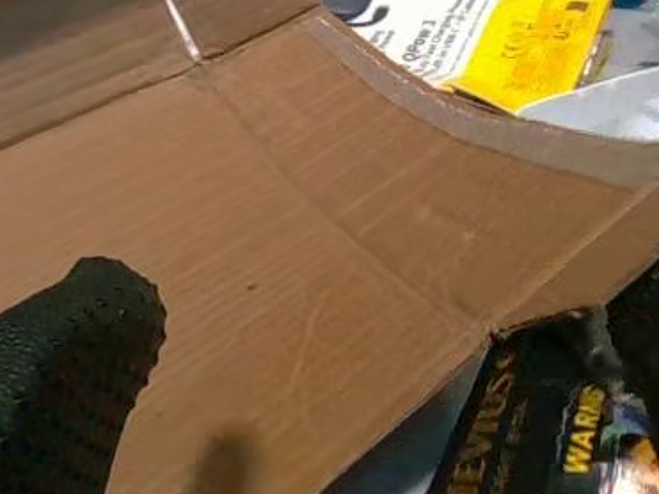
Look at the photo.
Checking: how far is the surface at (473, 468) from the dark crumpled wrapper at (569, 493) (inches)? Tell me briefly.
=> About 0.6 inches apart.
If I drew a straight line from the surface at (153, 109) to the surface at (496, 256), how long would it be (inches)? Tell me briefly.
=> Roughly 5.5 inches.
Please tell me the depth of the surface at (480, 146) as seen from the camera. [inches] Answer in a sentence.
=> I'd say 6.9 inches.
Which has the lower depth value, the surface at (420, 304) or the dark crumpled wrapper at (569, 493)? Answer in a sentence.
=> It looks like the dark crumpled wrapper at (569, 493) is nearer.
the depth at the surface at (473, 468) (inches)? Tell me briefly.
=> Estimated at 4.7 inches.
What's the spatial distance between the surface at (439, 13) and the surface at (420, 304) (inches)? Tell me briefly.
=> 6.1 inches or so.
